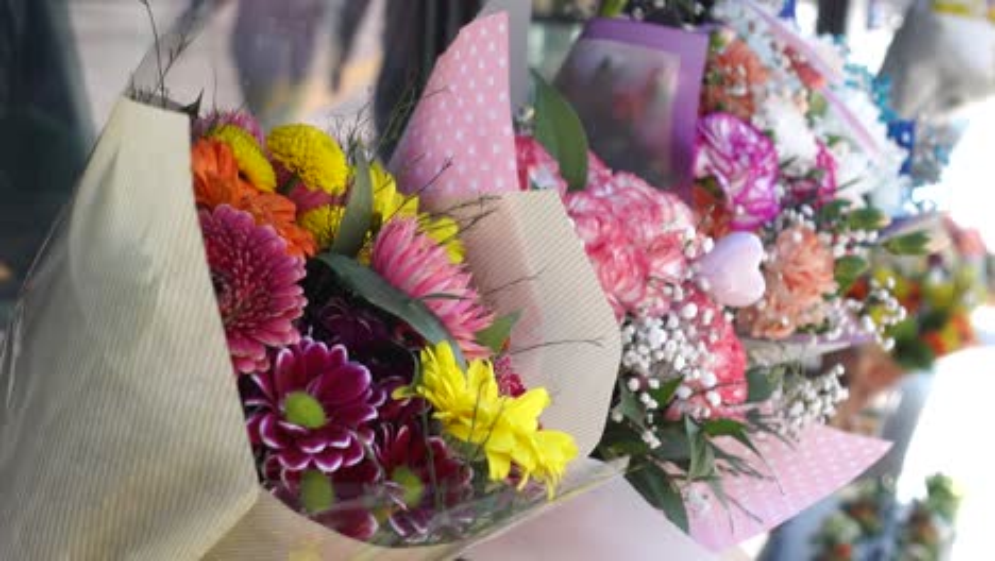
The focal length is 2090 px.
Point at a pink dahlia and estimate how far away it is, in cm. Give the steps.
Pixel: (251, 285)
Endpoints: (230, 207), (268, 364)
Apparent size = √((268 - 230)² + (364 - 207)²) = 162 px
Physical size ≈ 8.3 cm
Depth = focal length · physical size / apparent size = 2090 · 8.3 / 162 = 107.1 cm
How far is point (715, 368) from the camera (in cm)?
152.1
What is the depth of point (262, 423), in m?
1.055
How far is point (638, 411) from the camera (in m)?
1.472
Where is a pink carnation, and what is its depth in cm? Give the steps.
Pixel: (632, 241)
Endpoints: (600, 171), (662, 311)
Apparent size = √((662 - 600)² + (311 - 171)²) = 153 px
Physical size ≈ 11.0 cm
Depth = focal length · physical size / apparent size = 2090 · 11.0 / 153 = 150.3 cm
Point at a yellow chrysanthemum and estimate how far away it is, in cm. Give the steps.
Pixel: (492, 417)
Endpoints: (422, 364), (564, 470)
Apparent size = √((564 - 422)² + (470 - 364)²) = 177 px
Physical size ≈ 9.4 cm
Depth = focal length · physical size / apparent size = 2090 · 9.4 / 177 = 111.0 cm
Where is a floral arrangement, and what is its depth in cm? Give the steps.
Pixel: (362, 343)
Endpoints: (222, 113), (477, 525)
Apparent size = √((477 - 222)² + (525 - 113)²) = 485 px
Physical size ≈ 25.9 cm
Depth = focal length · physical size / apparent size = 2090 · 25.9 / 485 = 111.6 cm
